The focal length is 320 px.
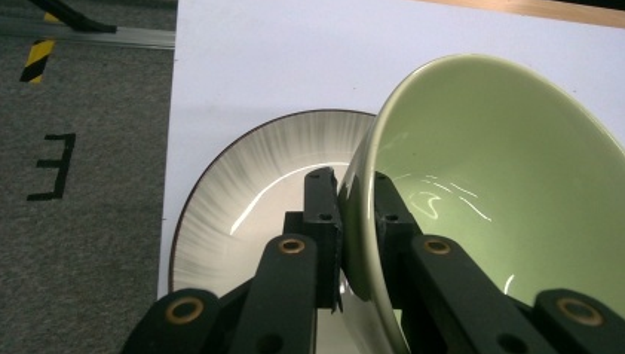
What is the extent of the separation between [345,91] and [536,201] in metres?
0.159

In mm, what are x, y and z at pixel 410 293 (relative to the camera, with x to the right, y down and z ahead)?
(21, 25, 70)

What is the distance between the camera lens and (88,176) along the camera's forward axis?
77.4 cm

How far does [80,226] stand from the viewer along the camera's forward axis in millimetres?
715

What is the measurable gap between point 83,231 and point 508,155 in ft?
2.753

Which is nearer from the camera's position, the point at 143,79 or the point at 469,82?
the point at 469,82

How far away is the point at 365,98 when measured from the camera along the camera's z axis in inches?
10.02

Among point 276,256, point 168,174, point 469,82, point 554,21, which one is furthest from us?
point 554,21

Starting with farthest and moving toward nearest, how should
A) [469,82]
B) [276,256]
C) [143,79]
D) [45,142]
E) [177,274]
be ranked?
[143,79] → [45,142] → [177,274] → [469,82] → [276,256]

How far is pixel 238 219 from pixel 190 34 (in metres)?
0.163

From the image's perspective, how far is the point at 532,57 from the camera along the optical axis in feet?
1.158

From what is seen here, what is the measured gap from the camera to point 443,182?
0.148m

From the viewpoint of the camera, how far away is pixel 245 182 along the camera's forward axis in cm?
17.6

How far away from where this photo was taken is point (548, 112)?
103 mm

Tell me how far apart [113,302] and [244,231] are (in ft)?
2.153

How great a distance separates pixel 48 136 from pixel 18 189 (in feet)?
0.502

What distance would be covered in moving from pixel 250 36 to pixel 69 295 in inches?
26.94

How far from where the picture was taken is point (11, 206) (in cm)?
70.5

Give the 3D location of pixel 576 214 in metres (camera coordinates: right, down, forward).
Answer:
(0.098, 0.014, 0.119)

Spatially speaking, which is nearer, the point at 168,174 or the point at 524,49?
the point at 168,174

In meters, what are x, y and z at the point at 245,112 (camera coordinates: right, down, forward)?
(-0.046, -0.044, 0.220)

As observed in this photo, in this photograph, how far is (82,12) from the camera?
1036 millimetres
